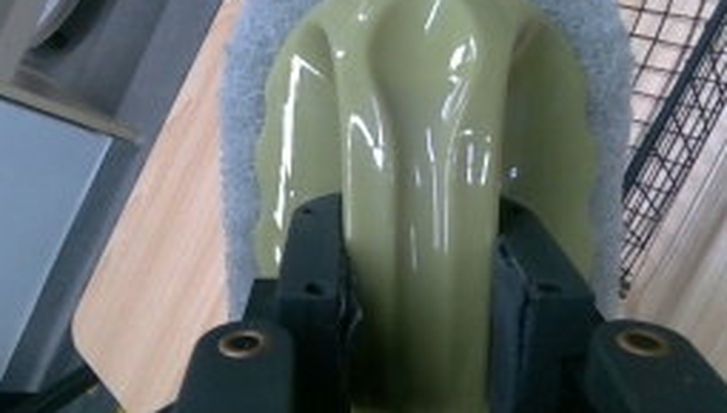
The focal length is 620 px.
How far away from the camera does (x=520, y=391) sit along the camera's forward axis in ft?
0.26

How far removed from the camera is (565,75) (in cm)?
10.2

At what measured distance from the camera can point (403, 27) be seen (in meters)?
0.09

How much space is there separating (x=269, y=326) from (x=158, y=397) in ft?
1.29

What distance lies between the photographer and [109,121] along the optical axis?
4.854 ft

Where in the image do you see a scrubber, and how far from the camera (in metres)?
[426, 152], 0.087 metres

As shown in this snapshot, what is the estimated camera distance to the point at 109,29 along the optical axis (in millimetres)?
1728

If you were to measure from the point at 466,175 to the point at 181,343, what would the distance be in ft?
1.24

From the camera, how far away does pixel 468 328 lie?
0.09 metres

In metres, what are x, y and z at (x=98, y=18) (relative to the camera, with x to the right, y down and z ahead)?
(-0.772, -0.547, 1.772)

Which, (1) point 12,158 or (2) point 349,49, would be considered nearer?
(2) point 349,49

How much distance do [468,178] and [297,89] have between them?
1.35 inches

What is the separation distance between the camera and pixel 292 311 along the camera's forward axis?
0.247 ft

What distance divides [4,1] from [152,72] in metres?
0.41

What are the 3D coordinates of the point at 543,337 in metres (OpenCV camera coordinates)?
(0.022, 0.016, 0.078)

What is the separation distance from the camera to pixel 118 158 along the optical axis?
4.855 ft

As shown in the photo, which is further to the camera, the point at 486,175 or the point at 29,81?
the point at 29,81

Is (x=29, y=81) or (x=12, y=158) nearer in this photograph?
(x=12, y=158)
